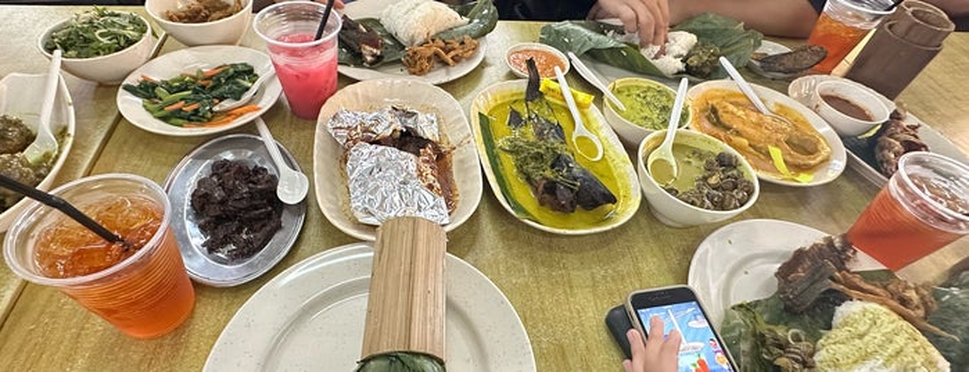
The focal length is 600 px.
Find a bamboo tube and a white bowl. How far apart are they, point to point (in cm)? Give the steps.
Bamboo tube: pixel (406, 289), depth ≈ 43.9 cm
White bowl: pixel (674, 204), depth ≈ 57.0 cm
Gap across the image ≈ 24.5 cm
Depth gap = 57.0 − 43.9 = 13.1 cm
Total distance = √(gap across the image² + depth gap²) = √(24.5² + 13.1²) = 27.8 cm
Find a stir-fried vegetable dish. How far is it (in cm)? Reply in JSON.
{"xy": [196, 95], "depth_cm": 66.2}
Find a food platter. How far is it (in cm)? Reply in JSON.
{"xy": [749, 261], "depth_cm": 56.6}
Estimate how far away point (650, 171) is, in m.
0.626
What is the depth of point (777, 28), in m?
0.911
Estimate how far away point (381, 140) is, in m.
0.634
